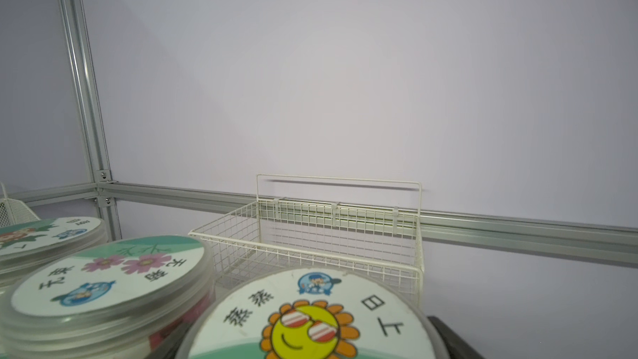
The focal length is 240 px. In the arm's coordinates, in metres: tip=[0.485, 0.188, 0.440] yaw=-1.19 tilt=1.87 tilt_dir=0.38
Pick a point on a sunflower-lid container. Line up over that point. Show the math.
Sunflower-lid container: pixel (311, 341)
Spot straight below the gripper: (309, 331)
Gap right in the picture ≈ 0.000 m
Gap up in the picture ≈ -0.025 m
Picture right, in the arm's axes = (cos(yaw), sin(yaw)) = (cos(-1.19), sin(-1.19)) = (0.372, -0.928)
Picture up, in the arm's axes = (-sin(yaw), cos(yaw)) = (0.928, 0.372)
Move = gap right · picture right + gap up · picture up = 0.000 · (0.372, -0.928) + (-0.025) · (0.928, 0.372) = (-0.023, -0.009) m
New position = tip + move = (0.485, 0.188) + (-0.023, -0.009) = (0.462, 0.179) m
Distance to move = √((-0.023)² + (-0.009)²) = 0.025 m
Lined up already (within 0.02 m)? 0.025 ≥ 0.02, so no
